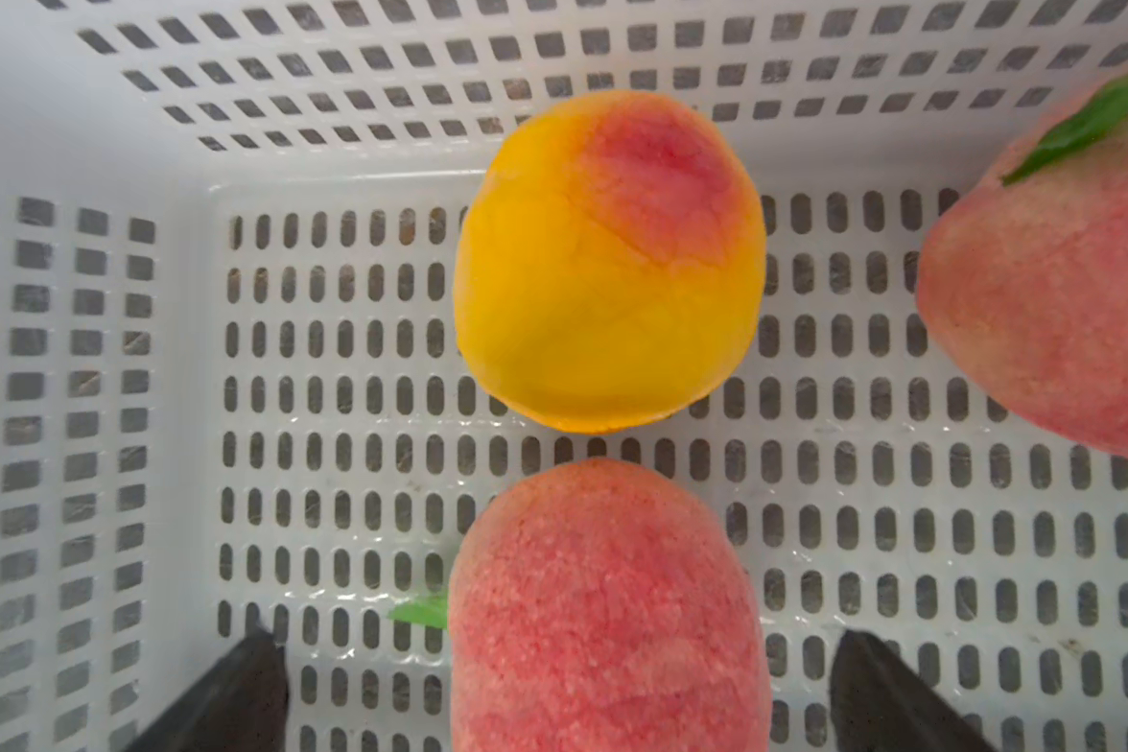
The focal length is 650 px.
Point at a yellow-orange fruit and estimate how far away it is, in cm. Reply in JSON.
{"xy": [607, 262], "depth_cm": 11.5}
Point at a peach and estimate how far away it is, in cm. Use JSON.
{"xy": [607, 670], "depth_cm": 11.5}
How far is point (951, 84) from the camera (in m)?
0.152
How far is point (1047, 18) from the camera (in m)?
0.132
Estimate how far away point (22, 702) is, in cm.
16.0
